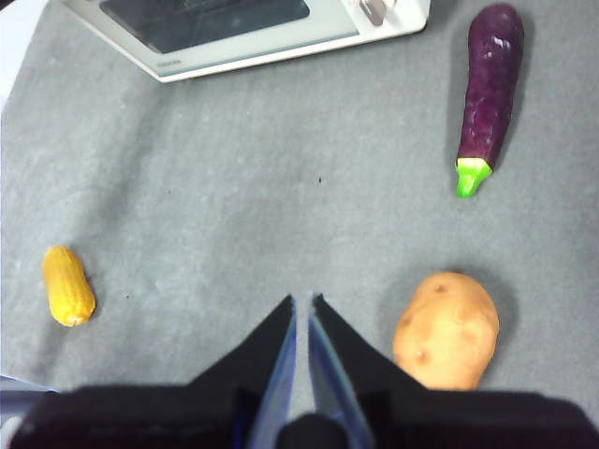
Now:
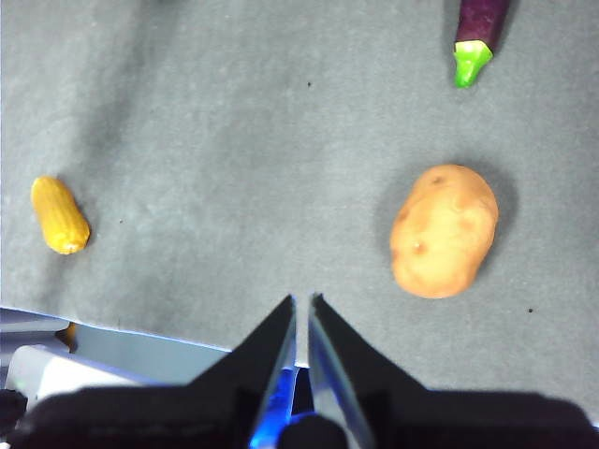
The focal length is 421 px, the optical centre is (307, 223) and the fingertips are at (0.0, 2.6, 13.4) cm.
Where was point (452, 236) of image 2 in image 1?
[454, 347]
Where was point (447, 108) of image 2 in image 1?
[450, 214]
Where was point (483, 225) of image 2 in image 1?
[484, 338]
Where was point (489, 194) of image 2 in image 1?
[490, 305]
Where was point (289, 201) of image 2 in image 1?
[295, 290]
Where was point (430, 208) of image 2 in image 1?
[433, 317]
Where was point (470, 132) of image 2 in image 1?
[471, 239]
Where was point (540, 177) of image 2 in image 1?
[539, 289]
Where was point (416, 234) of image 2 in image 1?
[418, 342]
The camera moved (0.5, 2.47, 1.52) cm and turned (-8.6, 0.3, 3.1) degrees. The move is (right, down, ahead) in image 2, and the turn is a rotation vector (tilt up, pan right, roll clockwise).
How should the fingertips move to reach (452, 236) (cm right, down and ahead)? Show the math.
Same point in image 1: (454, 347)
Lens distortion: small
Without the rotation = (454, 347) rotated by (8.6, -0.3, -3.1) degrees = (452, 273)
Shift in y = 273 - 236 = 37 px
Pixels from centre = 273 - 223 = 50 px
Depth = (focal length * move down - pixels from centre * move ahead) / shift = (421 * 2.47 - 50 * 1.52) / 37 = (1039.87 - 76) / 37 = 963.87 / 37 = 26.1 cm
Right of the camera = (x - centre x) * depth / focal length = (452 - 307) * 26.1 / 421 = 9.0 cm
Down from the camera = (y - centre y) * depth / focal length = (236 - 223) * 26.1 / 421 = 0.8 cm
From the fingertips = (right, down, depth) - fingertips = (9.0, 0.8, 26.1) - (0.0, 2.6, 13.4) = (9.0, -1.8, 12.7) cm
Between the fingers? no
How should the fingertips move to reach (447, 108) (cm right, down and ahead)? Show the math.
Same point in image 1: (450, 214)
Lens distortion: small
Without the rotation = (450, 214) rotated by (8.6, -0.3, -3.1) degrees = (447, 142)
Shift in y = 142 - 108 = 34 px
Pixels from centre = 142 - 223 = -81 px
Depth = (focal length * move down - pixels from centre * move ahead) / shift = (421 * 2.47 - (-81) * 1.52) / 34 = (1039.87 - (-123.12)) / 34 = 1162.99 / 34 = 34.2 cm
Right of the camera = (x - centre x) * depth / focal length = (447 - 307) * 34.2 / 421 = 11.4 cm
Down from the camera = (y - centre y) * depth / focal length = (108 - 223) * 34.2 / 421 = -9.3 cm
From the fingertips = (right, down, depth) - fingertips = (11.4, -9.3, 34.2) - (0.0, 2.6, 13.4) = (11.4, -11.9, 20.8) cm
Between the fingers? no
